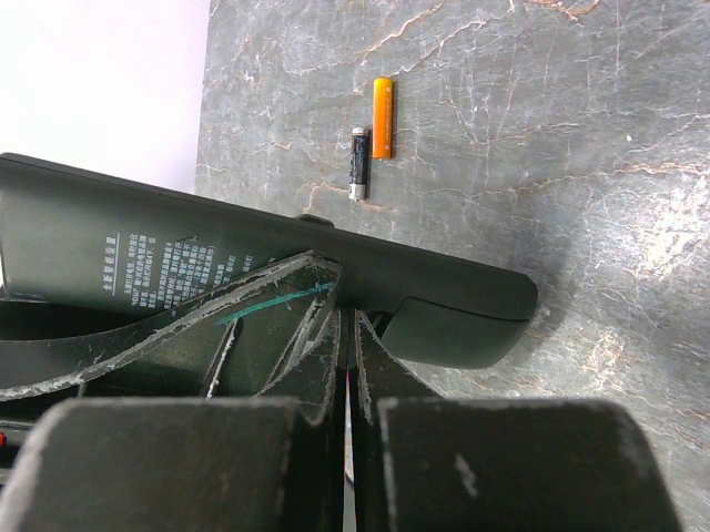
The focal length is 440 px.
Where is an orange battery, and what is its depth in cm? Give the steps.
Position in the image: (383, 93)
Edge pixels: (381, 158), (383, 78)
Size in the image = √((383 - 381)² + (158 - 78)²) = 80 px
Physical size ≈ 4.3 cm
Depth = focal length × physical size / size in the image = 440 × 4.3 / 80 = 23.6 cm
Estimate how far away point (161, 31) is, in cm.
49.2
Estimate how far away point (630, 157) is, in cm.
14.7
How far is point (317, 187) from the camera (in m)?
0.309
